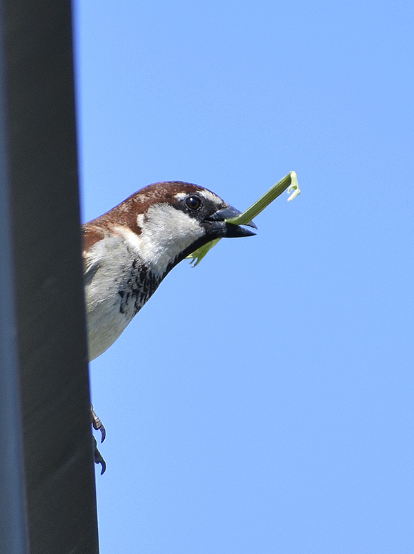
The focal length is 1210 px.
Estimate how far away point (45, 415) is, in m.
0.214
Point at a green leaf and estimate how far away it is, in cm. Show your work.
Location: (253, 211)
Endpoints: (190, 261), (296, 176)
Size in the image = sqrt((296 - 190)**2 + (261 - 176)**2) = 136 px
Real size ~ 3.9 cm
Depth = focal length * real size / size in the image = 1210 * 3.9 / 136 = 34.7 cm
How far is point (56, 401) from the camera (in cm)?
21.4
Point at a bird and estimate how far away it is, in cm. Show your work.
Location: (143, 255)
Endpoints: (96, 460), (195, 185)
Size in the image = sqrt((195 - 96)**2 + (460 - 185)**2) = 292 px
Real size ~ 9.1 cm
Depth = focal length * real size / size in the image = 1210 * 9.1 / 292 = 37.7 cm
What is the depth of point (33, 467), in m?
0.213
